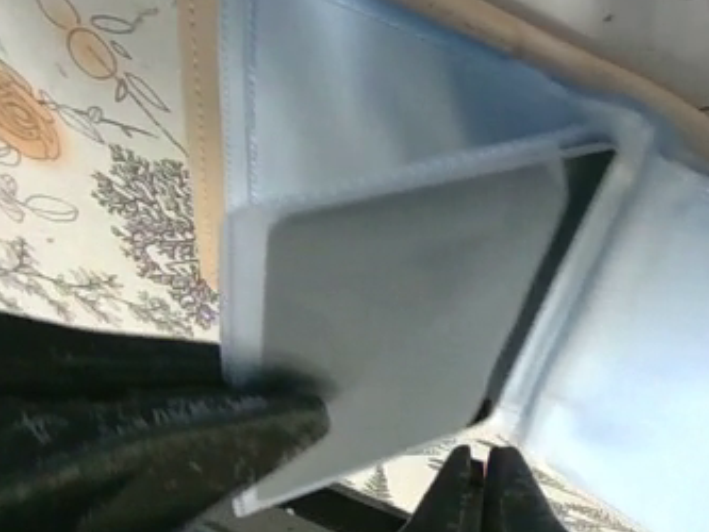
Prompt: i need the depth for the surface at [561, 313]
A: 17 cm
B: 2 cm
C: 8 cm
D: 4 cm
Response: A

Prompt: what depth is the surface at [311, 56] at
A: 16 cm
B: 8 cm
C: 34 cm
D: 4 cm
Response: A

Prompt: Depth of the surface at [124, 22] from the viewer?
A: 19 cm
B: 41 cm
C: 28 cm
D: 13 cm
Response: A

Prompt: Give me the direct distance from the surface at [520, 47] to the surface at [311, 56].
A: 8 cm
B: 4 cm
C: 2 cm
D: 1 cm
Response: B

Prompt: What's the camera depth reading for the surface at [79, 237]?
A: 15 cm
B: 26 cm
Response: B

